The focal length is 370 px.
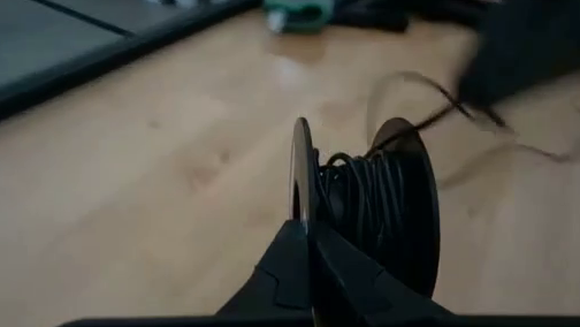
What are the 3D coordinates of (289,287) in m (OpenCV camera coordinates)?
(0.000, 0.022, 0.067)

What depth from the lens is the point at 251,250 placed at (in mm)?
214

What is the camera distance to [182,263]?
0.664ft

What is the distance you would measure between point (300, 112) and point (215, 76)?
0.096 metres

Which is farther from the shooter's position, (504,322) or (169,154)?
(169,154)

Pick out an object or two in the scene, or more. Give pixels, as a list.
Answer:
- cable spool (366, 213)

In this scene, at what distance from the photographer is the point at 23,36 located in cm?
211.3

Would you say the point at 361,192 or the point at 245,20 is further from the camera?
the point at 245,20

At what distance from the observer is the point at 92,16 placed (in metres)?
2.385

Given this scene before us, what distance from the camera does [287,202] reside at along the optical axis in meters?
0.244

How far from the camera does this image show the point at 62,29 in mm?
2221

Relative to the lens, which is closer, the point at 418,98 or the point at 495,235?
the point at 495,235

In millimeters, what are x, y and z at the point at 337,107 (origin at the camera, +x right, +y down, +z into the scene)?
(42, -49, 336)

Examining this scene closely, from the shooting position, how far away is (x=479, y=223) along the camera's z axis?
0.246 m

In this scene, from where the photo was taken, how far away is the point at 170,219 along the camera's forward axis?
225mm

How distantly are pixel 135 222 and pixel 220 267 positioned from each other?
61 millimetres

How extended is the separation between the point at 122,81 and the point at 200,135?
11.2 centimetres

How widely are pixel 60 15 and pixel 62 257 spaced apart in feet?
9.009
